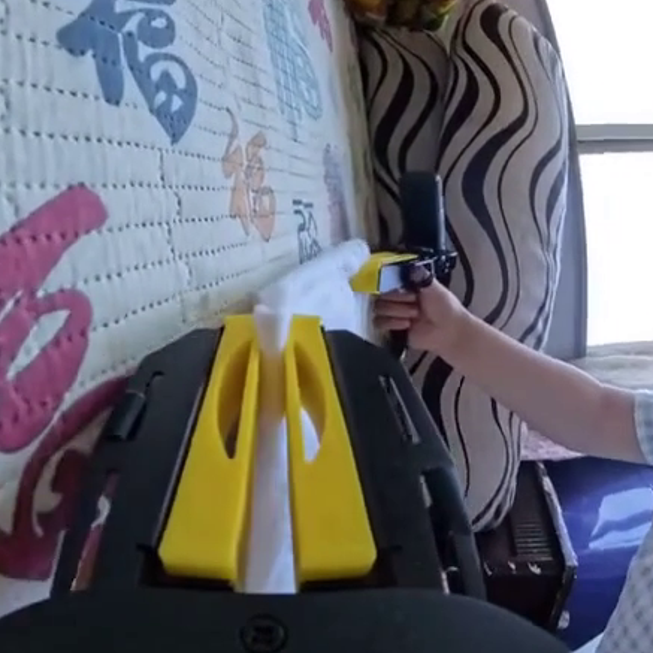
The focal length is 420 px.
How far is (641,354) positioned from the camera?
103.5 cm

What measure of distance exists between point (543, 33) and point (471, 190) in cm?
80.3

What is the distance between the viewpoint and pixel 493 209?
1.993ft

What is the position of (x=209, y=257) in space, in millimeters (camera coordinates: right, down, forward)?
(-45, -27, 159)

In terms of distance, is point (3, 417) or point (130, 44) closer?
point (3, 417)

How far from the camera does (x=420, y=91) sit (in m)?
0.73

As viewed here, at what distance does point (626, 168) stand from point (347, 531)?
151.1 centimetres

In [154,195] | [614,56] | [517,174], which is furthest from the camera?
[614,56]

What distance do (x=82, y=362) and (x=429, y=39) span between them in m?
0.92

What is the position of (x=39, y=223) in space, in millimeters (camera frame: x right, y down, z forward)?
(-67, -24, 82)

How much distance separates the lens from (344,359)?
106 mm

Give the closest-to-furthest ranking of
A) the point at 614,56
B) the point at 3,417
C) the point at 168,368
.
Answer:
the point at 3,417 → the point at 168,368 → the point at 614,56

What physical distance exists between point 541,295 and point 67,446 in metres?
0.72

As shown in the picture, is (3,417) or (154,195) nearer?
(3,417)

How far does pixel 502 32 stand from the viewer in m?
0.61

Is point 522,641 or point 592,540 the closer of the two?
point 522,641

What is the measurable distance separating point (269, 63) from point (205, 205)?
144 millimetres

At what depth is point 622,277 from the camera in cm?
115.6

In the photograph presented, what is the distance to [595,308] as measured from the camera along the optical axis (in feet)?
3.85

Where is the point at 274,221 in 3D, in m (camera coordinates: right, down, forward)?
(-0.029, -0.058, 0.228)

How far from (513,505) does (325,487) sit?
86.1cm

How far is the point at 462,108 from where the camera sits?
2.059 feet

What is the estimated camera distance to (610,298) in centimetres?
116.7
